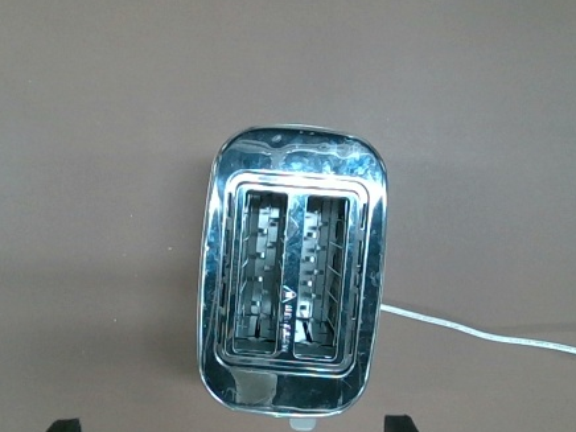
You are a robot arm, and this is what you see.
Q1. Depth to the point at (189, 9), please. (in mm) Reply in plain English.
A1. 603mm or so.

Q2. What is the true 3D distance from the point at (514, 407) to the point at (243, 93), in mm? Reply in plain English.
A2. ~500mm

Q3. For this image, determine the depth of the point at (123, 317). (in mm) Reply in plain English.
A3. I'd say 604mm.

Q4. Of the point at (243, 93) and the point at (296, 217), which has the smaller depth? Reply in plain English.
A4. The point at (296, 217), by the look of it.

